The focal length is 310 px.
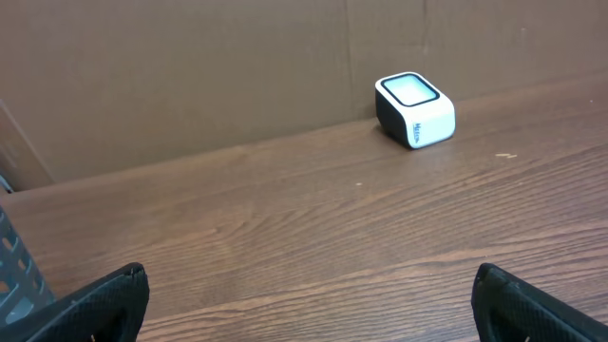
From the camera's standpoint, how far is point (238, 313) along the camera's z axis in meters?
0.285

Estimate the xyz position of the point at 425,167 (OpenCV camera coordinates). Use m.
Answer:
(0.171, -0.006, 0.440)

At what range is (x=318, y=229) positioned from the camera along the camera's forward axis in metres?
0.368

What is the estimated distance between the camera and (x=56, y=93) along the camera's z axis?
0.558 metres

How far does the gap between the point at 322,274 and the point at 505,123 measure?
42.2cm

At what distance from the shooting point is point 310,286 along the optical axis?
0.299 metres

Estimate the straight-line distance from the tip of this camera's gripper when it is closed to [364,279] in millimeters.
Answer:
219

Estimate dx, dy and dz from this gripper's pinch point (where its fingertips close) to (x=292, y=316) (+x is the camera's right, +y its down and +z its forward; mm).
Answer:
(-11, 95, 178)

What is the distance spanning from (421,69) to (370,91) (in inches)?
4.14

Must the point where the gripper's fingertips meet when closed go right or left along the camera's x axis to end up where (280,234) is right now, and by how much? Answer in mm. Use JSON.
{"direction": "left", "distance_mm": 29}

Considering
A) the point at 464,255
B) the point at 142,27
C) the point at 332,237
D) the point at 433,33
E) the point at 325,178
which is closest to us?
the point at 464,255

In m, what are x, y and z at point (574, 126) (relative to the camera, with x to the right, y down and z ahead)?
(0.411, -0.069, 0.467)

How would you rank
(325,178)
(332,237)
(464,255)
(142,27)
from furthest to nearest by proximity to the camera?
1. (142,27)
2. (325,178)
3. (332,237)
4. (464,255)

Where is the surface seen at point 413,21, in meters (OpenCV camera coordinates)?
(0.196, -0.273, 0.555)

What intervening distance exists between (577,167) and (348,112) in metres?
0.371

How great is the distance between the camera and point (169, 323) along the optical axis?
0.289m

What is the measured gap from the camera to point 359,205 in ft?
1.286

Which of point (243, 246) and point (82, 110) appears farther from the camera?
point (82, 110)

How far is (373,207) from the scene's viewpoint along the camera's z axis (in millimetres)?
384

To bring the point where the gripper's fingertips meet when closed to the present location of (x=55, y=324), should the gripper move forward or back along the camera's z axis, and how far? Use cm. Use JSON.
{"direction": "back", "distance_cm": 3.4}

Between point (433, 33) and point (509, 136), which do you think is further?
point (433, 33)

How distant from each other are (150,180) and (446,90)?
60.1 centimetres

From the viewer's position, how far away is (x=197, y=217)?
43.3 centimetres

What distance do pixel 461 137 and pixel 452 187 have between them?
0.484 feet

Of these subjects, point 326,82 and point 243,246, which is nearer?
point 243,246

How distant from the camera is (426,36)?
0.571 meters

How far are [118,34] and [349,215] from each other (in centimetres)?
49.1
